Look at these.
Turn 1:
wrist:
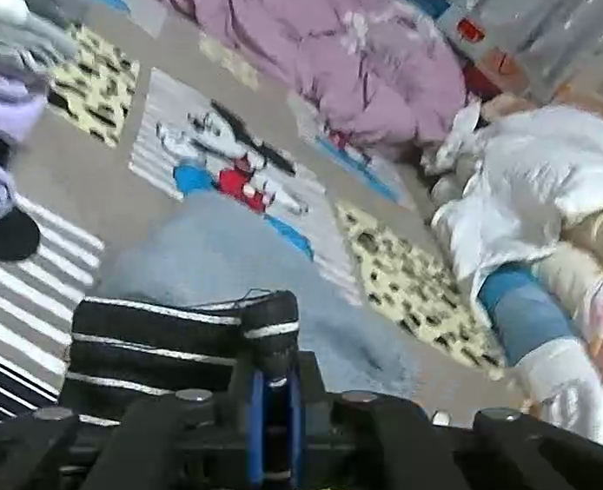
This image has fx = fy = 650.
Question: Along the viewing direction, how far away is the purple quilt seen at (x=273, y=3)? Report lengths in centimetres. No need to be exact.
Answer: 132 cm

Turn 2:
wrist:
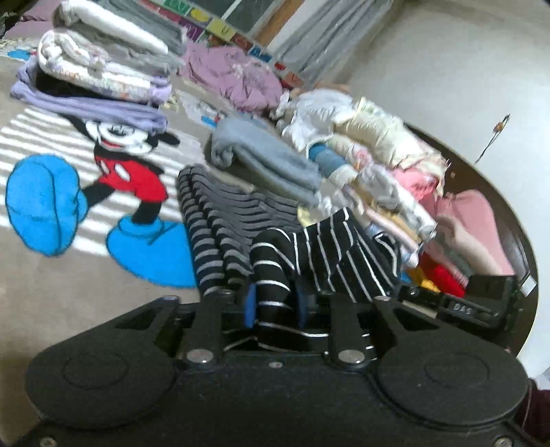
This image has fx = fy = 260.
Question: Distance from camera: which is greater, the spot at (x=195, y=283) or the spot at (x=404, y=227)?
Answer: the spot at (x=404, y=227)

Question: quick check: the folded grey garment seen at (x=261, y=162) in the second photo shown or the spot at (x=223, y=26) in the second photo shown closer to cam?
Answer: the folded grey garment seen at (x=261, y=162) in the second photo shown

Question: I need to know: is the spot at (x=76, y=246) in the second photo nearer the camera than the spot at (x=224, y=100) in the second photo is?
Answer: yes

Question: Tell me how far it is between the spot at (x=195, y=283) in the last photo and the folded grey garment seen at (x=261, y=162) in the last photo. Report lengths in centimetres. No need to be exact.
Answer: 27 cm

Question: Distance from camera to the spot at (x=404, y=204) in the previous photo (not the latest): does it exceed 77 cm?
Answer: yes

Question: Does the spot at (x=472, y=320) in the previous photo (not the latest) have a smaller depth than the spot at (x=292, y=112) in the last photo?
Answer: yes

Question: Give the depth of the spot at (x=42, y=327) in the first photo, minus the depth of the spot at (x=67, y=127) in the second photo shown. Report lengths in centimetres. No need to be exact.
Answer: 14 cm

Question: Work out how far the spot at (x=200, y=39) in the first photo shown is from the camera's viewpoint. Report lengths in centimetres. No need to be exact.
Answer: 115 cm

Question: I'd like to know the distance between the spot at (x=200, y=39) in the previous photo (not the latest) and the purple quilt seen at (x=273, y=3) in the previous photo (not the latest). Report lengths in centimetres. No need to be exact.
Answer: 25 cm

